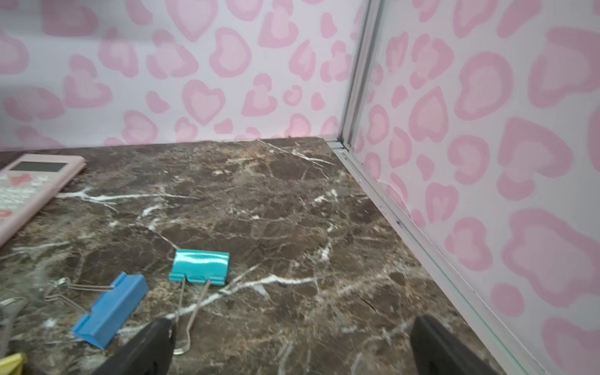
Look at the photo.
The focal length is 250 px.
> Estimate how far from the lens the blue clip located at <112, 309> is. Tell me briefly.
The depth is 18.6 cm.
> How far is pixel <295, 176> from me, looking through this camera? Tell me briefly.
I'd say 39.1 cm.
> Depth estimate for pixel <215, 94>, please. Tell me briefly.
Roughly 44.6 cm.
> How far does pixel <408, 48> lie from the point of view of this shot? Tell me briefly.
That's 40.6 cm.
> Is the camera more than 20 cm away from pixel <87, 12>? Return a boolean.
True
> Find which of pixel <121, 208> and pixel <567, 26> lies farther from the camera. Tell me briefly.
That would be pixel <121, 208>.
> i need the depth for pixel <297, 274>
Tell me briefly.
Pixel <297, 274> sits about 25.4 cm away.
